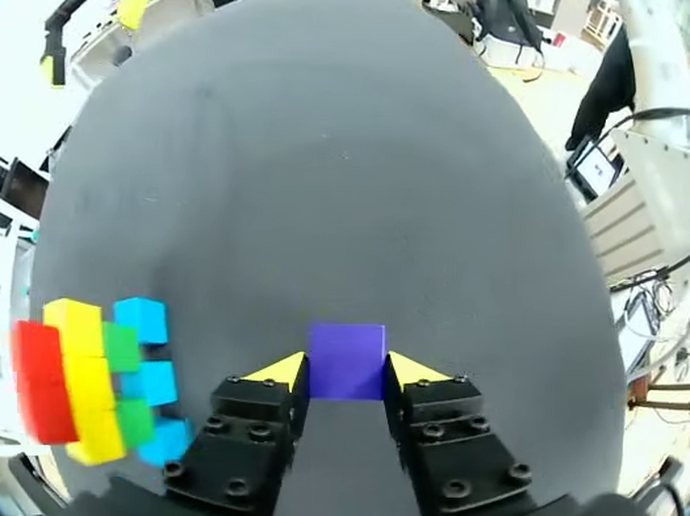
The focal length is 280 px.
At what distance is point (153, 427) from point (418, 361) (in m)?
0.174

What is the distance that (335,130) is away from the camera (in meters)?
0.201

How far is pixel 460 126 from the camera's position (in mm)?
192

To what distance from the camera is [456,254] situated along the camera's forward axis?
6.52 inches

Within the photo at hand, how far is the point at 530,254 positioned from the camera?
0.160 m

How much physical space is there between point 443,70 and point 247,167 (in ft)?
0.683

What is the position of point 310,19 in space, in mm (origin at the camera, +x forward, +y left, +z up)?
(267, 46, 322)

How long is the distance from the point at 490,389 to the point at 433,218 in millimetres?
117

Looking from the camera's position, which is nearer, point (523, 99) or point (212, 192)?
point (212, 192)

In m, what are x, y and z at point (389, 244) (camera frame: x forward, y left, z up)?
(0.172, -0.028, 0.008)

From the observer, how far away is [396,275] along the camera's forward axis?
0.545ft

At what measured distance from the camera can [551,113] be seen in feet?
3.480

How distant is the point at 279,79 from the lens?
0.752 feet

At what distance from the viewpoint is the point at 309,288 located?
17.0 cm

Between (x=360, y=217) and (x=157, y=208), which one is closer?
(x=360, y=217)

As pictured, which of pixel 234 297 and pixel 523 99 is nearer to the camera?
pixel 234 297

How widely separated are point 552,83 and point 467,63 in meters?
1.777

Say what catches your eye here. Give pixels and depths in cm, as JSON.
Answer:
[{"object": "purple cube", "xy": [346, 361], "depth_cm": 10.6}]
